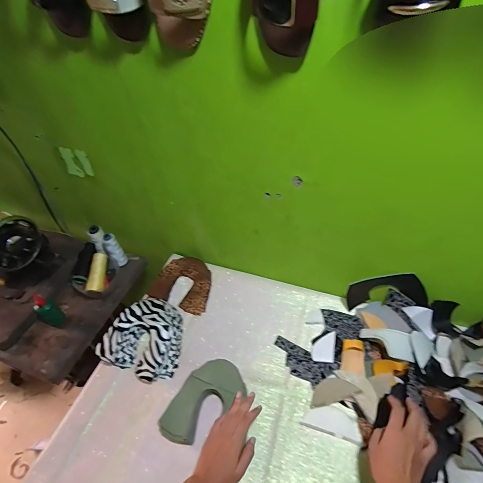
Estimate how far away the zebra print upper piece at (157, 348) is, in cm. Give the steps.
Opposite edges: (95, 346), (181, 346)
Real size ≈ 20.6 cm
Size in pixels = 181 − 95 = 86 px
Focal length ≈ 310 px
Depth = focal length × real size ÷ size in pixels = 310 × 20.6 ÷ 86 = 74.3 cm
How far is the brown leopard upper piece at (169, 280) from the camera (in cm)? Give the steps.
Opposite edges: (151, 283), (206, 307)
Real size ≈ 16.5 cm
Size in pixels = √((206 − 151)² + (307 − 283)²) = 60 px
Depth = focal length × real size ÷ size in pixels = 310 × 16.5 ÷ 60 = 85.2 cm
